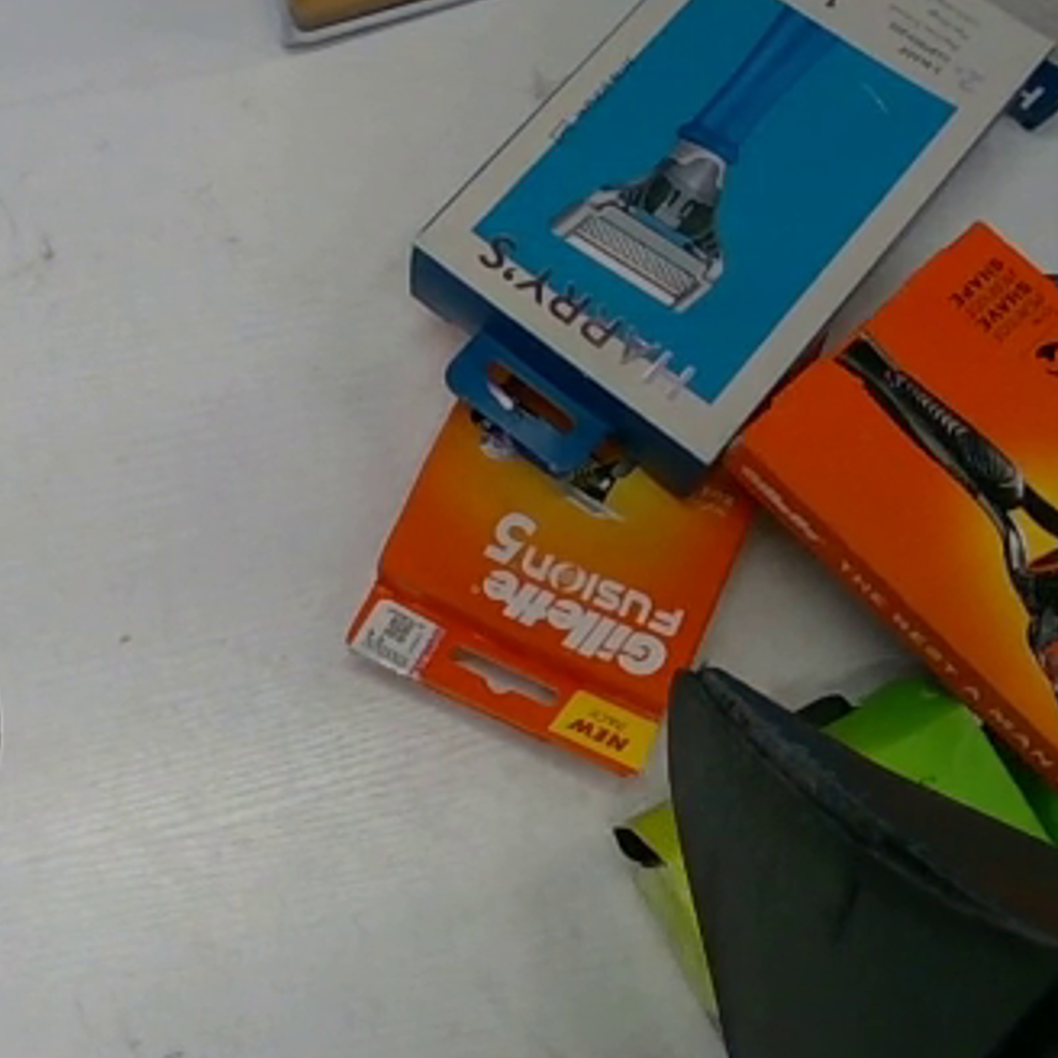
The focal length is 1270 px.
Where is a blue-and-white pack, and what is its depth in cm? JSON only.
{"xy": [675, 227], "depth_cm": 38.5}
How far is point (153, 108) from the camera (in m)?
0.470
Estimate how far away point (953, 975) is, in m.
0.077
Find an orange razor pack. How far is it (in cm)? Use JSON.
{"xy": [546, 598], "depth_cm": 38.9}
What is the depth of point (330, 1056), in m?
0.377
